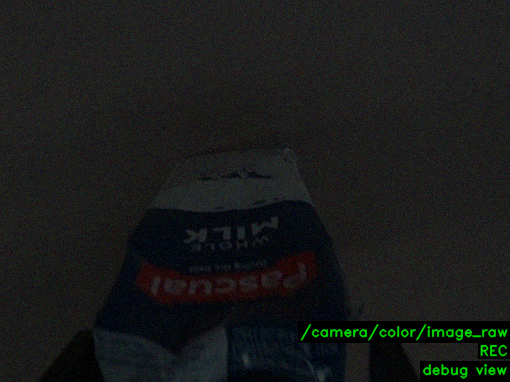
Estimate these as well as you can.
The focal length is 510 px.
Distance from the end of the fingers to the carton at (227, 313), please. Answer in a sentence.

Distance from the claw tips to the carton at (227, 313) is estimated at 34 mm.

